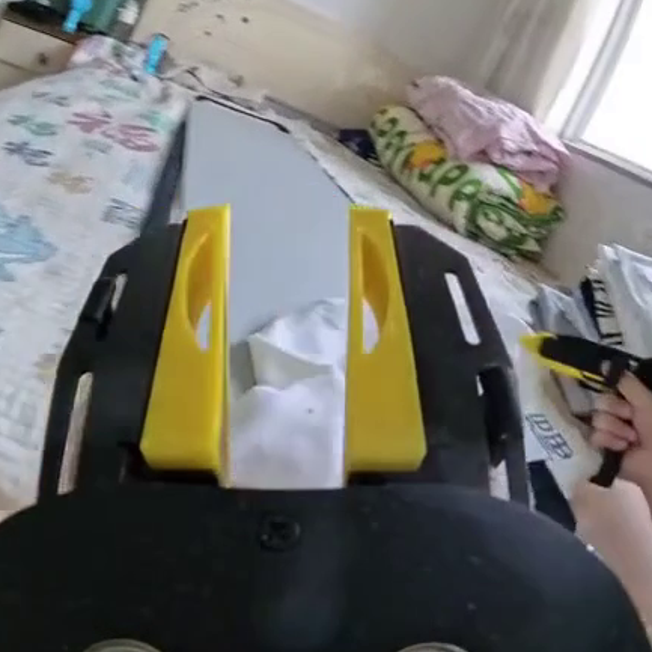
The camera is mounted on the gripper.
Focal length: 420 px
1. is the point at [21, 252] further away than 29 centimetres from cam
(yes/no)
yes
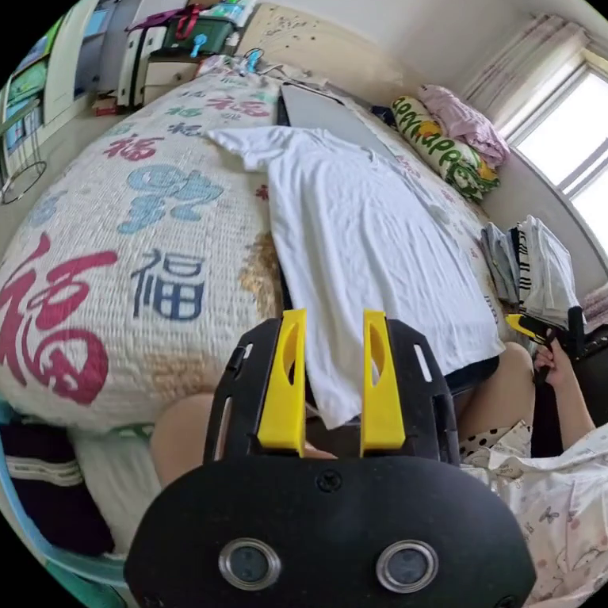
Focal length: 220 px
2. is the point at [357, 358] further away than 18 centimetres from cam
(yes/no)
yes
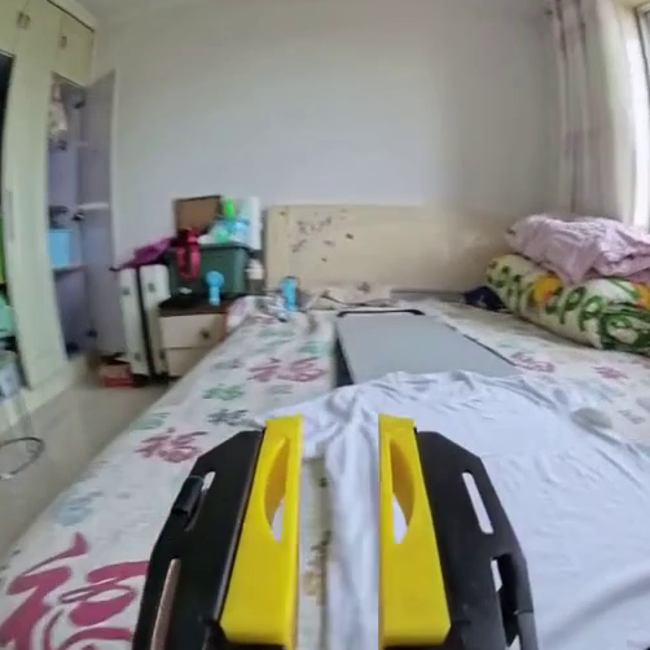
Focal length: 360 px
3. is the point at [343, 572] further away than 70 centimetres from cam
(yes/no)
no
